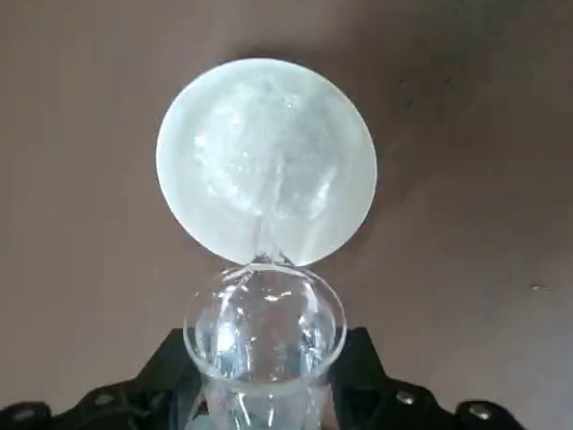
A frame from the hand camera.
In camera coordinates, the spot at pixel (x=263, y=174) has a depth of 22.2 cm.
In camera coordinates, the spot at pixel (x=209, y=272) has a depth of 29.2 cm.
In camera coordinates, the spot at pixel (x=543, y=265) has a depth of 25.7 cm.
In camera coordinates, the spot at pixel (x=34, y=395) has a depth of 39.4 cm.
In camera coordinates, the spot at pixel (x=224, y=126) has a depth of 21.7 cm.
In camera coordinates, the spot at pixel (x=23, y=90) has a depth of 24.1 cm.
